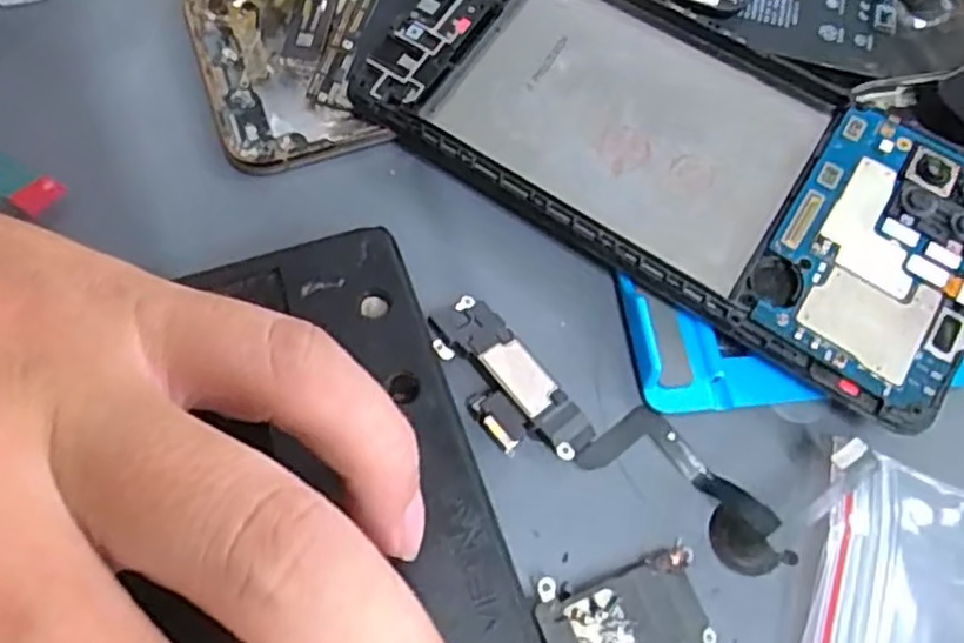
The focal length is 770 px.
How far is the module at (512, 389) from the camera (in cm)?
17.6
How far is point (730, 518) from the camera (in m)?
0.163
